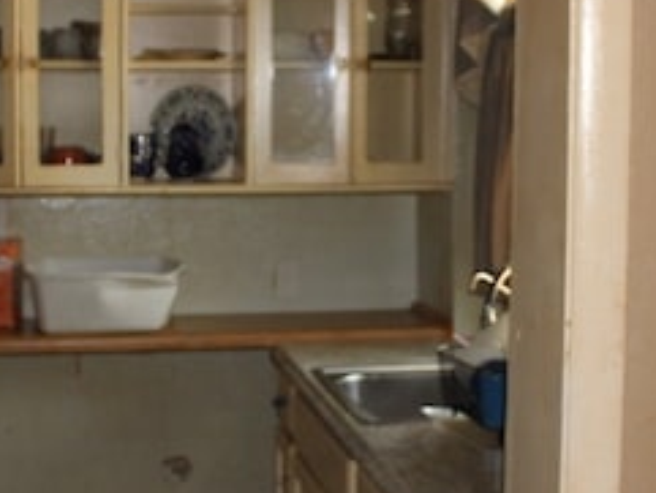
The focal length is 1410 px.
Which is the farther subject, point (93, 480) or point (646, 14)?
point (93, 480)

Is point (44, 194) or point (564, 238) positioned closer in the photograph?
point (564, 238)

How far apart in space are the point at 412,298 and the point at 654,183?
9.28ft

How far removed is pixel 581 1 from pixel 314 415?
2049 millimetres

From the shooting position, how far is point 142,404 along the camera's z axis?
13.3ft

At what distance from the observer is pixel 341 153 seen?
380 centimetres

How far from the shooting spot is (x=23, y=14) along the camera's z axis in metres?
3.64

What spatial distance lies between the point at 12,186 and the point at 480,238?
1.22 meters

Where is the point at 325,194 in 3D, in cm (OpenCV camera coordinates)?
(-1, -15, 408)

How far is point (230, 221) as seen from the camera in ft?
13.3

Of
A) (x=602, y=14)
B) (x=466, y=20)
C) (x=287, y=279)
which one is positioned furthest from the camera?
(x=287, y=279)

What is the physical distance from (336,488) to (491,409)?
475mm

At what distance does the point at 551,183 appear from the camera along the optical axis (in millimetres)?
1352

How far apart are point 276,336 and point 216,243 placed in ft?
1.38

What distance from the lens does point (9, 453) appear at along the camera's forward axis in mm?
3979

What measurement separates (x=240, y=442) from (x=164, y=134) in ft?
3.05

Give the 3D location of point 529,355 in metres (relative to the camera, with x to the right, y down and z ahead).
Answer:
(0.20, 0.11, 1.41)

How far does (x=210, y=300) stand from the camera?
408 cm

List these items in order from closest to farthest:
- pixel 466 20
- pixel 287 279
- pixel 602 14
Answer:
pixel 602 14 < pixel 466 20 < pixel 287 279

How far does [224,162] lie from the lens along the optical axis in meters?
3.83

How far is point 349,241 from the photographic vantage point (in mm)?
4137

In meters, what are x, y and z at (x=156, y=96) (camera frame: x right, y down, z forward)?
(-0.48, -0.42, 3.91)

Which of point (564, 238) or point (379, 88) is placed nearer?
point (564, 238)
